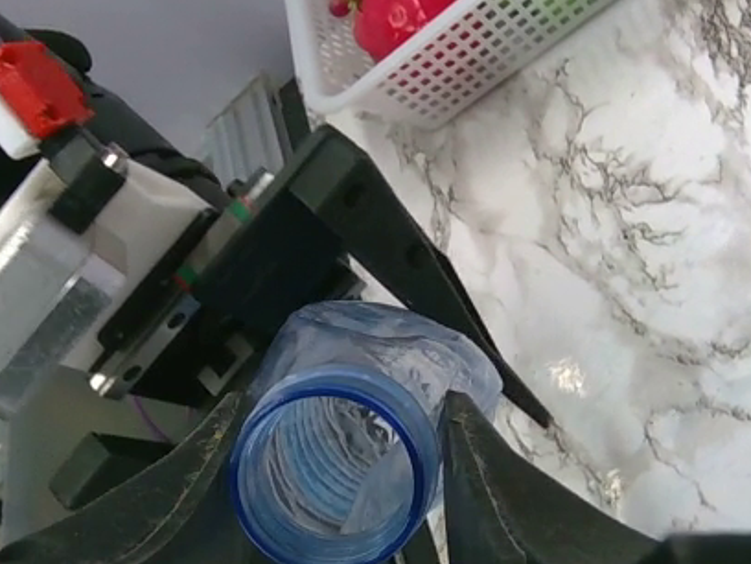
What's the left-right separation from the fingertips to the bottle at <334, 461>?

Left 3 mm

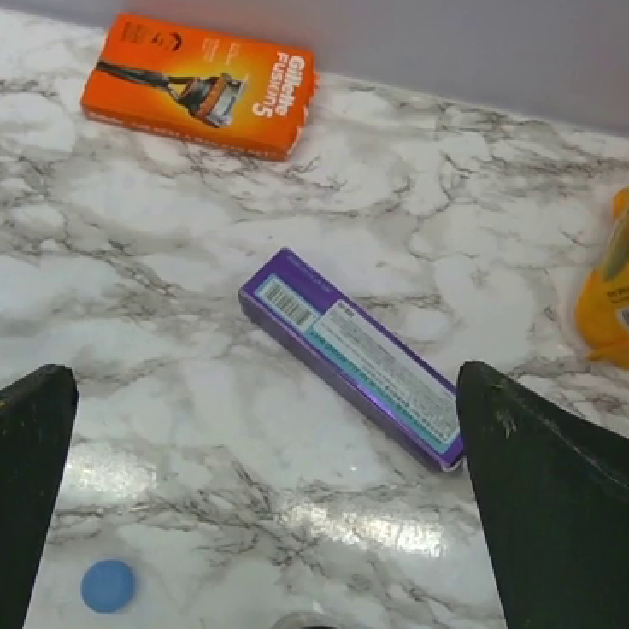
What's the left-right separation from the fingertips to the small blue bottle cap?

Left 113 mm

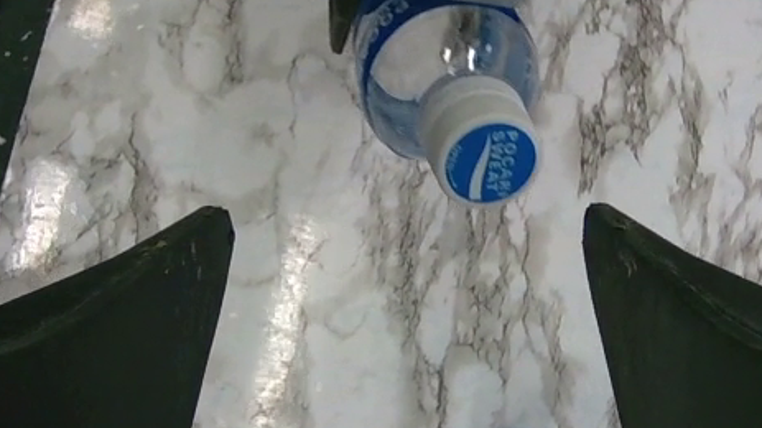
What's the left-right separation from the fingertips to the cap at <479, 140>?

Right 19 mm

